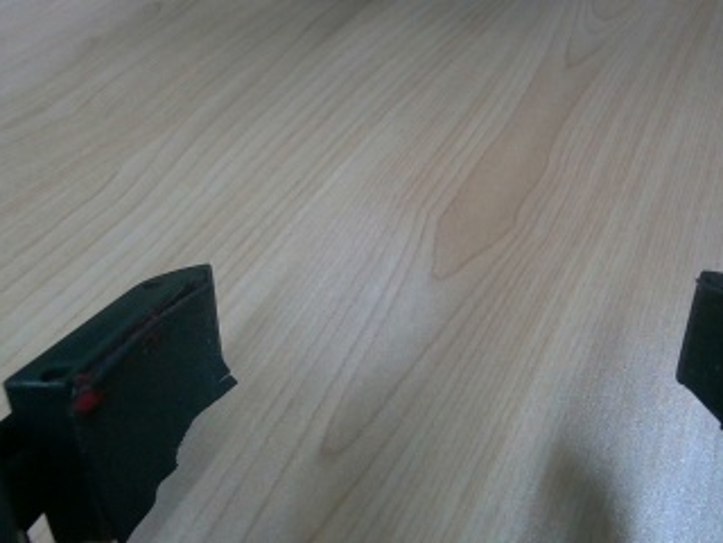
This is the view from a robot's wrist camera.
If you measured from the camera, would the spot at column 260, row 444 or the spot at column 353, row 139 be closer?
Answer:
The spot at column 260, row 444
What is the depth value of the spot at column 254, row 118, in meters?
Answer:
Approximately 0.206 m
Depth-wise, which is further back, the spot at column 385, row 444 or the spot at column 480, row 261?
Answer:
The spot at column 480, row 261
How far does the camera sit from the spot at column 654, row 252, in meters?
Answer:
Approximately 0.143 m
What's the z-distance of the spot at column 333, row 483 from the camera, in meters?
Answer:
Approximately 0.114 m
